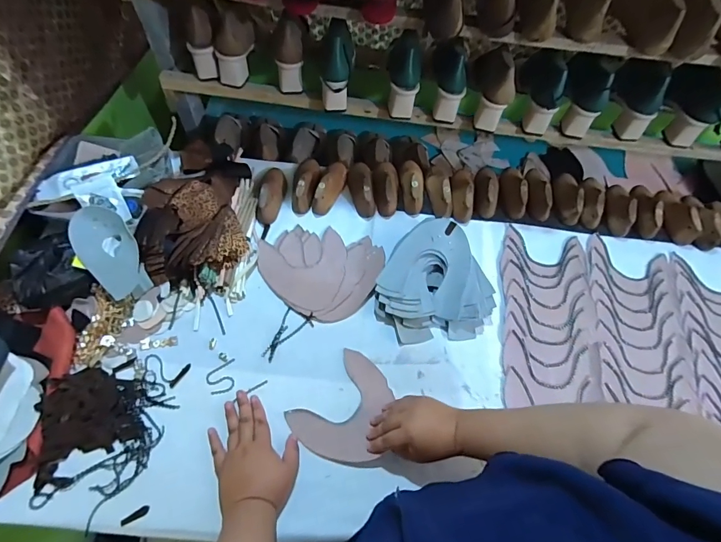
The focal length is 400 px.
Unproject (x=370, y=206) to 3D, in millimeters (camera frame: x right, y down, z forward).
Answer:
(21, -129, 799)

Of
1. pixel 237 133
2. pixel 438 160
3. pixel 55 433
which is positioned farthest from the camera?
pixel 438 160

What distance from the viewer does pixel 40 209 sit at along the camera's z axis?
0.707 m

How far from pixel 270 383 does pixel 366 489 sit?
0.216 m

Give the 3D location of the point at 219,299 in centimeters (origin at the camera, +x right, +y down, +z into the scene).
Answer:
(-24.9, 5.1, 70.2)

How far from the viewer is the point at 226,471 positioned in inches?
21.81

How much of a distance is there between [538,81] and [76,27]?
92.9 centimetres

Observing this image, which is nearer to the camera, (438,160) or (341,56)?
(341,56)

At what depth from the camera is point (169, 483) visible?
562 mm

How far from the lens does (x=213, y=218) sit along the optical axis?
0.709 meters

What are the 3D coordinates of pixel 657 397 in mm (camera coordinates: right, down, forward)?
(505, 215, 673)

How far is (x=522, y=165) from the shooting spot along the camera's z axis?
1.118 meters

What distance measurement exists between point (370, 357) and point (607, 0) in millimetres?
660

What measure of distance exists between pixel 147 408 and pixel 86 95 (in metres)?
0.689

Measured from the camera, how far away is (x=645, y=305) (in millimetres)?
756

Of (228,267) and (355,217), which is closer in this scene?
(228,267)

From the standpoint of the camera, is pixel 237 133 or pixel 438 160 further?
pixel 438 160

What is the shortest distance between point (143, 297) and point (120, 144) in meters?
0.334

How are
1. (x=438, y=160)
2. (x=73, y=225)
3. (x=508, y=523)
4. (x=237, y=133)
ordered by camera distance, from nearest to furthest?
(x=508, y=523)
(x=73, y=225)
(x=237, y=133)
(x=438, y=160)

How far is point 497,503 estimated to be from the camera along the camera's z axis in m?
0.293

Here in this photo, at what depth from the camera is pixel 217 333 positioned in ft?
2.226

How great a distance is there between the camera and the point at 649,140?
2.784 feet

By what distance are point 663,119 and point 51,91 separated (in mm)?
1213
